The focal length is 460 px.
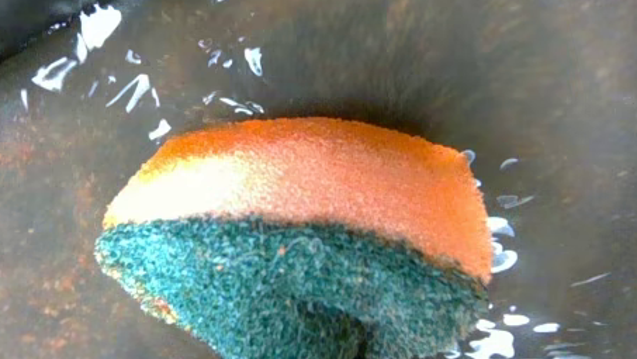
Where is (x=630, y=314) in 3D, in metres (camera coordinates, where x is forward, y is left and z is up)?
(0.100, -0.067, -0.029)

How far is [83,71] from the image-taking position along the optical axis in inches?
3.22

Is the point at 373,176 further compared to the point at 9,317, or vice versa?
the point at 9,317

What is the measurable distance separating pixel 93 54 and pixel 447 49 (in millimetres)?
63

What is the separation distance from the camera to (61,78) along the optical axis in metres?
0.082

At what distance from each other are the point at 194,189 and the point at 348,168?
21 mm

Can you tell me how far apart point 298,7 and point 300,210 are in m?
0.038

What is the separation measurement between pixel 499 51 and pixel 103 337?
4.18 inches

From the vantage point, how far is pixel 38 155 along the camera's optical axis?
3.50 inches

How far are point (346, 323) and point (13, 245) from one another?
3.11 inches

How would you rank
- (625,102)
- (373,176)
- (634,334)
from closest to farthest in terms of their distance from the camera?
(373,176)
(625,102)
(634,334)

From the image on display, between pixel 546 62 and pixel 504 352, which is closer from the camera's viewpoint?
pixel 546 62

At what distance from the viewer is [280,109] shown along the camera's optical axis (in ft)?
0.276

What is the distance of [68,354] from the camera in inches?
4.34

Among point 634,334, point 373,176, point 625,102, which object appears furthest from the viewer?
point 634,334

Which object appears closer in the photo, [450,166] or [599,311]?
[450,166]

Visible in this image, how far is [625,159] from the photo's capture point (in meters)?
0.086

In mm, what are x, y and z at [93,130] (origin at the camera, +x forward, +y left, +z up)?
(87, 44, 10)

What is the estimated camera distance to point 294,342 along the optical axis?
2.46 inches

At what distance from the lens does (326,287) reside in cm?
6.0

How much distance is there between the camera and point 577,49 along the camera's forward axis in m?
0.079

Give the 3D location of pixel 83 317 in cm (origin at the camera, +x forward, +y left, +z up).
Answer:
(10.5, 5.6, -3.3)
